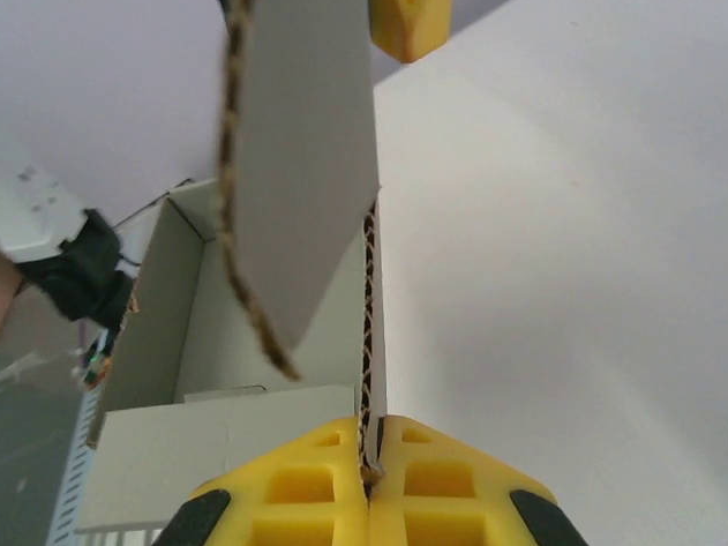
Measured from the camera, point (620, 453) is 0.23 m away.
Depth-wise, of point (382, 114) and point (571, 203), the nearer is point (571, 203).
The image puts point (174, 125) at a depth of 0.69 m.
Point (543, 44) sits 0.51 m from the camera.
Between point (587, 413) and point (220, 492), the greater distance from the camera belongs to point (587, 413).
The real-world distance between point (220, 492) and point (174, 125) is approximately 0.73 m.
